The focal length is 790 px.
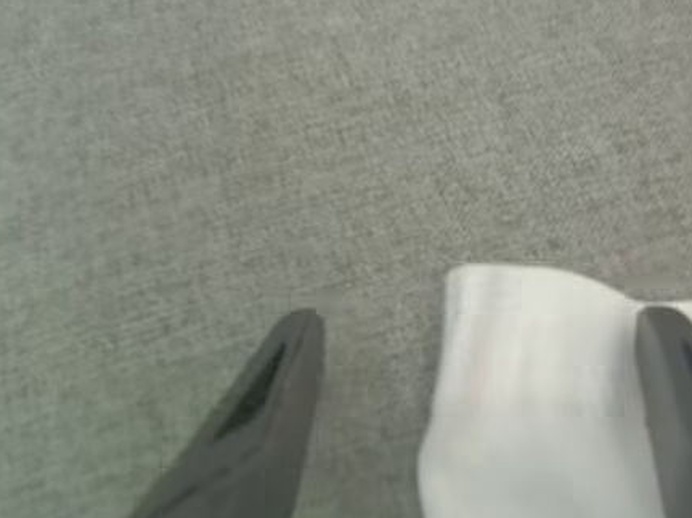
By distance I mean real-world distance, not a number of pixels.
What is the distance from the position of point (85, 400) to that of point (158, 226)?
2.7 cm

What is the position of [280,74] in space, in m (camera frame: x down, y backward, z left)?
(-0.030, -0.132, 0.010)

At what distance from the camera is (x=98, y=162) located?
127 millimetres

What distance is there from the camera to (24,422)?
0.351 feet

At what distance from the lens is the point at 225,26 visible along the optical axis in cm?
14.0

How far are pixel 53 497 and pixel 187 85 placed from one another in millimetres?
67

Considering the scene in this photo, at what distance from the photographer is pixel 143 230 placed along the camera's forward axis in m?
0.119

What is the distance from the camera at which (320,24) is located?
0.137 metres

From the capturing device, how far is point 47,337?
0.369ft

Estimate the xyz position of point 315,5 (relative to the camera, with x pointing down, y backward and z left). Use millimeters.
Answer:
(-44, -140, 5)

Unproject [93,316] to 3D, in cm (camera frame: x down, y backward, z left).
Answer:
(0.8, -11.3, 3.4)

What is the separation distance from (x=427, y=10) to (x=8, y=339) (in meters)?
0.084

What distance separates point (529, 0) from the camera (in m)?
0.135

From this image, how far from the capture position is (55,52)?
0.464 feet

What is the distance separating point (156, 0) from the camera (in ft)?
0.479
